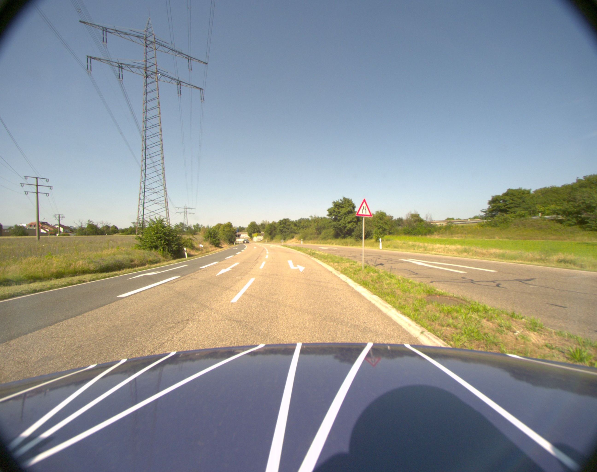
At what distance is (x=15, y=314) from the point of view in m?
5.23

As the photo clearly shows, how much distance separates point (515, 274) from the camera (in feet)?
26.5

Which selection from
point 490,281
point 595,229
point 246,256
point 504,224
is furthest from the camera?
point 504,224

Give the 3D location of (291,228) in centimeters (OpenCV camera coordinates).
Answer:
(-292, -348, 7588)

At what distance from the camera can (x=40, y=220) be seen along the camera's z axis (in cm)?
5412

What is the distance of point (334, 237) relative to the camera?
148 ft

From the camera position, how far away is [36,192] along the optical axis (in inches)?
2111

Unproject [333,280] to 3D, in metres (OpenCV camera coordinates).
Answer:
(1.30, 1.59, 7.97)

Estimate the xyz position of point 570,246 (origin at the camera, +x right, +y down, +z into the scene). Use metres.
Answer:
(25.73, 0.80, 19.88)

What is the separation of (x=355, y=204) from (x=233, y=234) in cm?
4543

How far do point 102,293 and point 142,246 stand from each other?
50.1 feet

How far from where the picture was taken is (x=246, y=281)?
8236mm

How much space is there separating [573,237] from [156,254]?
54.9 meters

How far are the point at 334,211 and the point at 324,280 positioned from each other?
33.2m

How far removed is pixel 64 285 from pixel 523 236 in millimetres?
53896

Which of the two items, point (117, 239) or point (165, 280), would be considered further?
point (117, 239)

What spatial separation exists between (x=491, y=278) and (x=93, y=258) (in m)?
21.2

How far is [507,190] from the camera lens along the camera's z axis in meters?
70.5

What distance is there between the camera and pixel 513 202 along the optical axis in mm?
67890

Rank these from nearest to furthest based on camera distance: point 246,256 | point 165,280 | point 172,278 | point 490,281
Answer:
point 490,281
point 165,280
point 172,278
point 246,256

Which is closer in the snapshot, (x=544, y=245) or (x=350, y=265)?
(x=350, y=265)

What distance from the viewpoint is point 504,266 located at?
966cm

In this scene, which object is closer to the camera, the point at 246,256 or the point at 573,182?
the point at 246,256
